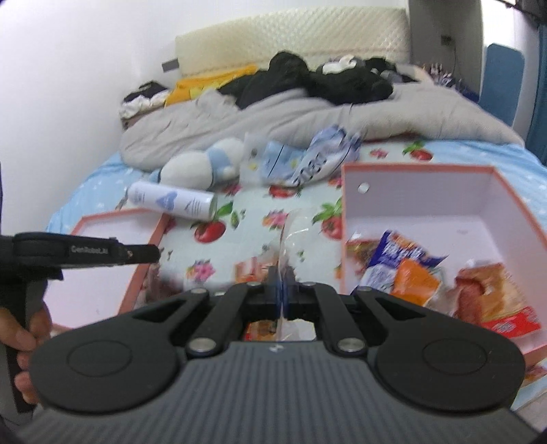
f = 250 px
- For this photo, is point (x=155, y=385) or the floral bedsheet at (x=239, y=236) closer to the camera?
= point (x=155, y=385)
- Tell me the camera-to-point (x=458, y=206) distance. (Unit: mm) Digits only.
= 401
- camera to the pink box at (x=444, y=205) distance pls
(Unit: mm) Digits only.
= 408
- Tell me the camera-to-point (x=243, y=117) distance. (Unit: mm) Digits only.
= 752
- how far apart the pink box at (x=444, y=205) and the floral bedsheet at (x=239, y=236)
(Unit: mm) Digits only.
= 402
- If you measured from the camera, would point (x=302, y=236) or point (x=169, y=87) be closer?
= point (x=302, y=236)
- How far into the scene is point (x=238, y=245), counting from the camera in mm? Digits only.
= 464
